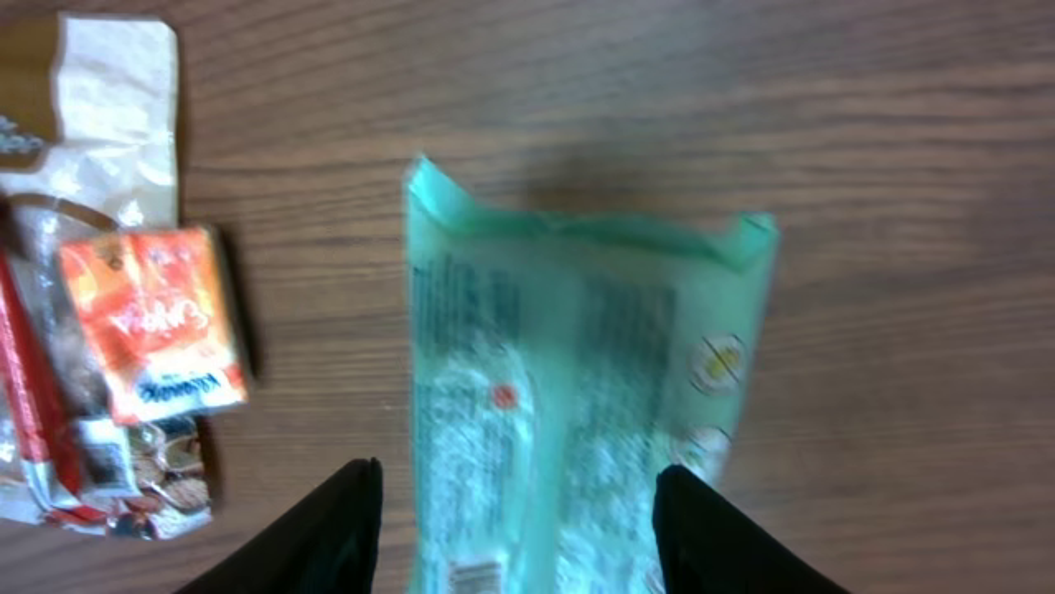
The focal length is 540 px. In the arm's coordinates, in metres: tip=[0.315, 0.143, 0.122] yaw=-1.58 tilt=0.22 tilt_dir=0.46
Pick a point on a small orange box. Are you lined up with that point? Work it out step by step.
Small orange box: at (144, 278)
Where the gripper would land: (556, 309)
Offset right in the picture ≈ -0.162 m
Offset up in the picture ≈ 0.014 m
Picture right, in the arm's axes = (cos(yaw), sin(yaw)) = (cos(-1.58), sin(-1.58)) = (-0.009, -1.000)
Picture up, in the arm's axes = (-sin(yaw), cos(yaw)) = (1.000, -0.009)
Move = offset right × picture right + offset up × picture up = -0.162 × (-0.009, -1.000) + 0.014 × (1.000, -0.009) = (0.015, 0.162) m
New position = tip + move = (0.315, 0.143) + (0.015, 0.162) = (0.330, 0.305) m
Length of the move = √(0.015² + 0.162²) = 0.163 m
Lined up (within 0.02 m)? 0.163 ≥ 0.02, so no
